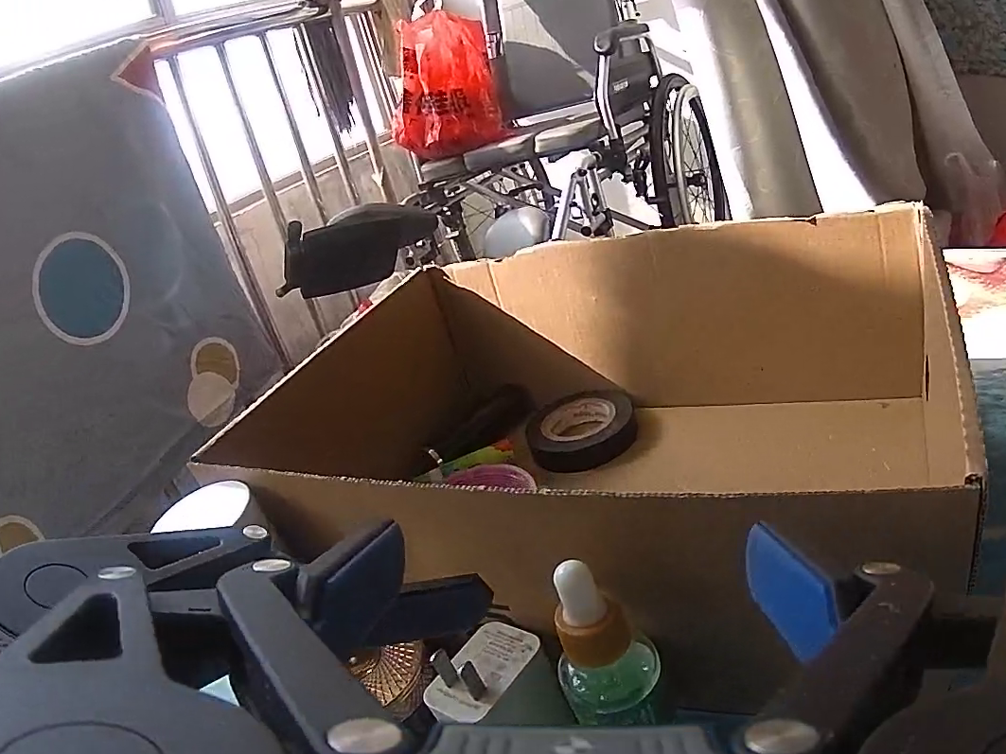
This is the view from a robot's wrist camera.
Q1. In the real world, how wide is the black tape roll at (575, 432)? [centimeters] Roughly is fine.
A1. about 6 cm

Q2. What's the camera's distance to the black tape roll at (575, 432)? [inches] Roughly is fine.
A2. about 17 in

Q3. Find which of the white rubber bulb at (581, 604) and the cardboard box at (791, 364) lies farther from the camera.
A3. the cardboard box

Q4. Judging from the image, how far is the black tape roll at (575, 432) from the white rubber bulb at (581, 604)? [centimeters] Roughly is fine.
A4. about 24 cm

